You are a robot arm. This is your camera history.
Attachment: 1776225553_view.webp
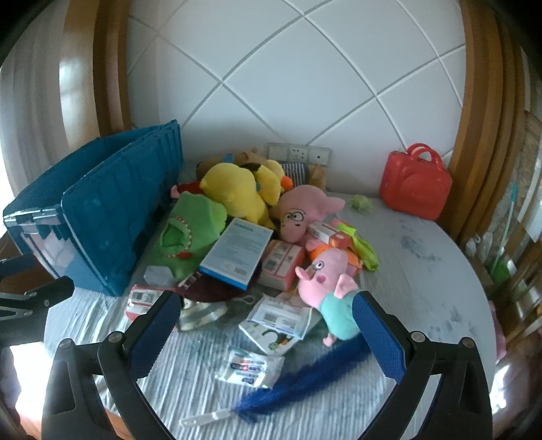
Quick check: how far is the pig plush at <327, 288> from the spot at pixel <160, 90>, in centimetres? roughly 92.0 cm
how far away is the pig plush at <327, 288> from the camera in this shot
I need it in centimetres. roughly 37.4 cm
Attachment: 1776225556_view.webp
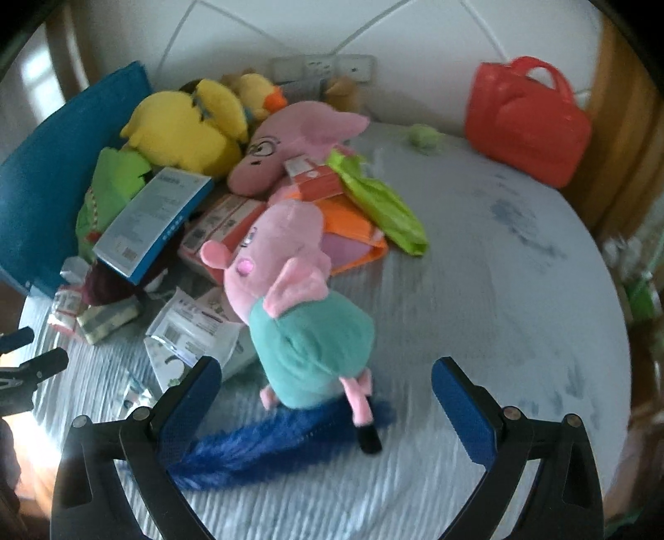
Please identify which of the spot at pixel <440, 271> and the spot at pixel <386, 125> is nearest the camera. the spot at pixel <440, 271>
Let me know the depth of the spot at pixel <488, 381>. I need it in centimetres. roughly 23.3 cm
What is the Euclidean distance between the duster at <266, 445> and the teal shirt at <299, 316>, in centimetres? roughly 12.7 cm
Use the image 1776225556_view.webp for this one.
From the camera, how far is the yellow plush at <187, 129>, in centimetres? roughly 27.1 cm
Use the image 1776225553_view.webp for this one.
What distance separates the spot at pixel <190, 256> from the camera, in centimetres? roughly 41.8 cm
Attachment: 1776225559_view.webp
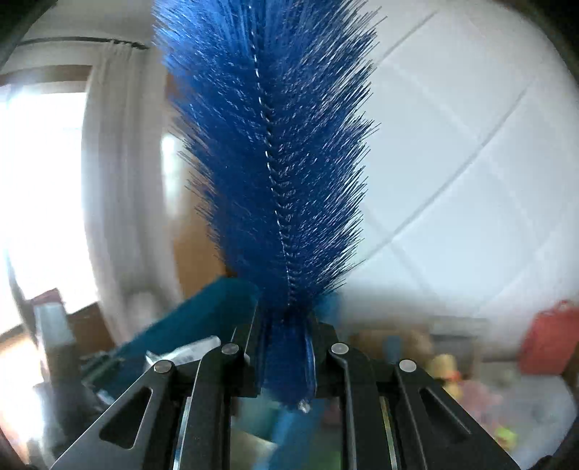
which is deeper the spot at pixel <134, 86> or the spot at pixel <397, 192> the spot at pixel <134, 86>
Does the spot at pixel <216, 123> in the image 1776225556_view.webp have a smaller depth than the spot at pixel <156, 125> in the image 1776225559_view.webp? yes
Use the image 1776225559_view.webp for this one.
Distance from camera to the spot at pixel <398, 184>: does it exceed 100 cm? no
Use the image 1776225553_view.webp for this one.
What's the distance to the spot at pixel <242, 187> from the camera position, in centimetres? roughly 45.2 cm
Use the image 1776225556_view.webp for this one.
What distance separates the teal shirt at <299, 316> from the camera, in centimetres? roughly 19.4 cm
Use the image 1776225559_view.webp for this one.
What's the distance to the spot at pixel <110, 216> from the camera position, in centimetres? roughly 102.9 cm
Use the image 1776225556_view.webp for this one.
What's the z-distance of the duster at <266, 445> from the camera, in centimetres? roughly 19.5 cm
